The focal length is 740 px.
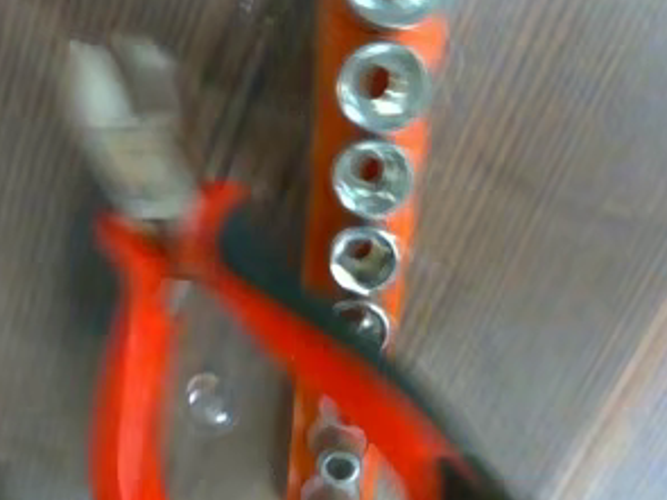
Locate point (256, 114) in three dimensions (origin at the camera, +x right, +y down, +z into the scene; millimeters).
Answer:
(-15, -25, 136)

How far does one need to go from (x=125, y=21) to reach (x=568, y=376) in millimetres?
116

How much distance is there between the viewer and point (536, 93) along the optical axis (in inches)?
5.70

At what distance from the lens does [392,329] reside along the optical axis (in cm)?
14.9

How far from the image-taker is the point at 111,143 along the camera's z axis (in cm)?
12.8

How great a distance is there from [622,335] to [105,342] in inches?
4.22

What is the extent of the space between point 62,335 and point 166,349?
22 mm

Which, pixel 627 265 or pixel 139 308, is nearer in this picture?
pixel 139 308

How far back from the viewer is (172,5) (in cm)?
12.7

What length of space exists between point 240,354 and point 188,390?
1.3cm

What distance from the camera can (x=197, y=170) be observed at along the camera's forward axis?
0.136 meters

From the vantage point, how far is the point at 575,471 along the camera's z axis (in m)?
0.172

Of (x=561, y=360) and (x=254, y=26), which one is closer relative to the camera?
(x=254, y=26)

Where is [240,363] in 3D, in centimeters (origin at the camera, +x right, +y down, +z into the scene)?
(-1.9, 2.3, 15.0)

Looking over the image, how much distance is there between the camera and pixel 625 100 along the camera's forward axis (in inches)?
5.84

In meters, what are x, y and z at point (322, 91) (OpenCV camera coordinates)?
(-0.002, -0.027, 0.126)

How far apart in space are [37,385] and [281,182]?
0.213ft

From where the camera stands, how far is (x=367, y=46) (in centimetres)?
11.8

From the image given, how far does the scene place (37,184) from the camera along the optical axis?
0.132 meters

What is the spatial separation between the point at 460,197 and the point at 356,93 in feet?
0.125
